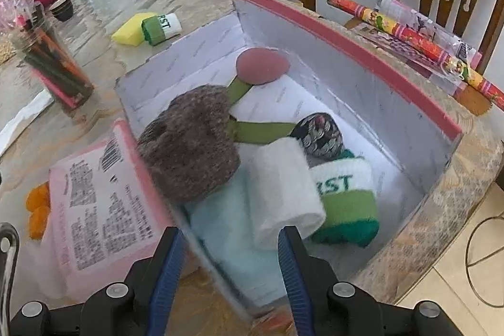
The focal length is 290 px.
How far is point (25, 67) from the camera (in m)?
0.531
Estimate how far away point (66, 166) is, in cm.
24.1
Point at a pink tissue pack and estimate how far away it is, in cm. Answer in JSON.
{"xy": [108, 218], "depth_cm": 19.6}
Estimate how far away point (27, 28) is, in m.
0.279
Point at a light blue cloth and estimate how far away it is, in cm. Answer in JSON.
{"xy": [220, 220], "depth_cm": 20.0}
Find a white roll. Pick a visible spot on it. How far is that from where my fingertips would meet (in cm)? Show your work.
Where the fingertips would meet: pixel (235, 239), depth ≈ 12.9 cm
White roll: pixel (284, 196), depth ≈ 17.7 cm
Forward = object depth − fingertip depth = 17.7 − 12.9 = 4.8 cm
Right of the fingertips ≈ 3.0 cm
Down from the fingertips ≈ -1.3 cm
Straight-line distance = √(forward² + right² + down²) = √(4.8² + 3.0² + (-1.3)²) = 5.8 cm
